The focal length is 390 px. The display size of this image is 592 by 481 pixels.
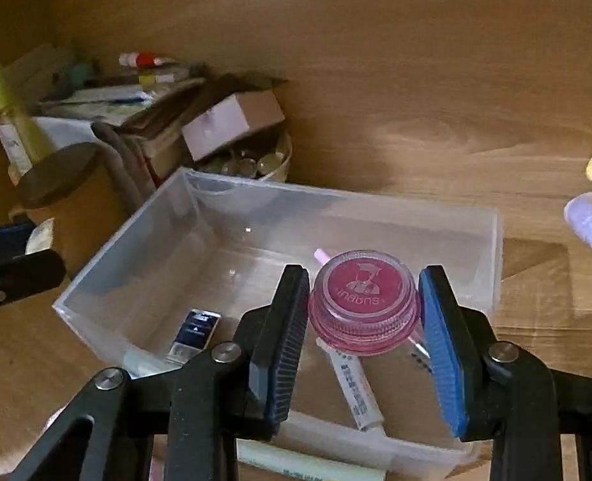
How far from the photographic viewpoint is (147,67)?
386 mm

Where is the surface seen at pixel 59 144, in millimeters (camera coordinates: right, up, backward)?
(-244, 84, -340)

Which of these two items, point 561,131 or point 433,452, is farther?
point 561,131

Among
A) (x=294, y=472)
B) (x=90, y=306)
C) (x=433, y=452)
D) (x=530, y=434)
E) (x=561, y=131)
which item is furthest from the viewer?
(x=561, y=131)

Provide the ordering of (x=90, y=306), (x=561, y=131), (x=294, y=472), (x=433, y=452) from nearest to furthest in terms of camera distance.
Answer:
(x=433, y=452) → (x=294, y=472) → (x=90, y=306) → (x=561, y=131)

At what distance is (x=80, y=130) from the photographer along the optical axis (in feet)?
0.988

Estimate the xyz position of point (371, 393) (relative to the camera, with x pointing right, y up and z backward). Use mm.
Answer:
(42, -94, -224)

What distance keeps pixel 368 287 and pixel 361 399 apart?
135 mm

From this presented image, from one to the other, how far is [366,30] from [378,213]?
160 millimetres

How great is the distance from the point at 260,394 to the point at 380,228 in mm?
214

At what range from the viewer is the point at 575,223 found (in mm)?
225

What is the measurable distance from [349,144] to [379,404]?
24.9 centimetres

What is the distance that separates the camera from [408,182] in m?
0.381

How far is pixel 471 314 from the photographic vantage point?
0.310ft

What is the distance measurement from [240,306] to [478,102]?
264mm

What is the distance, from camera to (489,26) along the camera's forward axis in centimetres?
25.1

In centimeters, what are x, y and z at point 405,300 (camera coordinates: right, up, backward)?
(3.0, -1.8, -10.9)

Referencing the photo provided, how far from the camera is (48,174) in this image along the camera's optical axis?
297 mm

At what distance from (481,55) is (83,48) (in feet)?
1.571

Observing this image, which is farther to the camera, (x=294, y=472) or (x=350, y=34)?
(x=350, y=34)

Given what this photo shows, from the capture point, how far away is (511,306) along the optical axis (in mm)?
257

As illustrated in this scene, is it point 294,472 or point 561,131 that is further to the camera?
point 561,131

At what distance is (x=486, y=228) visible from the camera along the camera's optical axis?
0.236 metres
